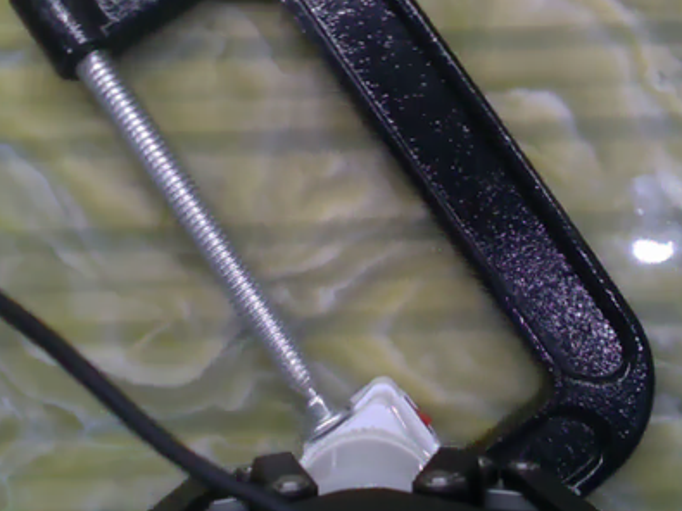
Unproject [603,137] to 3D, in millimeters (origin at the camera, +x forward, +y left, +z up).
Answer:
(325, -111, 50)

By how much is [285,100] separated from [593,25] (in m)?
0.134

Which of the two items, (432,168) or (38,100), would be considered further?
(38,100)

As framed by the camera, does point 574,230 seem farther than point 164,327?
No

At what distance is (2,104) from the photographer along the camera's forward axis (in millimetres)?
338

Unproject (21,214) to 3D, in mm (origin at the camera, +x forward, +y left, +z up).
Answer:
(338, 135, 17)

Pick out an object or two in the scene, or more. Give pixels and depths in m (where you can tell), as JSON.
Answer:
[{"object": "socket", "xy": [373, 435]}, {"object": "clamp", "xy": [479, 185], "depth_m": 0.316}]

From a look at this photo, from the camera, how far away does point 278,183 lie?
0.332 m

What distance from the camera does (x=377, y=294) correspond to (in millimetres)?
331

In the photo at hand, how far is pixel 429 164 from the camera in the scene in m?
0.317

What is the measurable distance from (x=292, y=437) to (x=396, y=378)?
50 millimetres

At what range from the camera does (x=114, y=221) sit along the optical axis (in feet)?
1.102

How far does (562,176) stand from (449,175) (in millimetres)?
50

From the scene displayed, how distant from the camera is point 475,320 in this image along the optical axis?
32.9 cm

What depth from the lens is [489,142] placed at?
1.034 feet

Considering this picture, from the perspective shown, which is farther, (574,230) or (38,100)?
(38,100)

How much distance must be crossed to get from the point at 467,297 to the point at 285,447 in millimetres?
100

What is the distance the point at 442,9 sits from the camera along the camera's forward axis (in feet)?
1.075
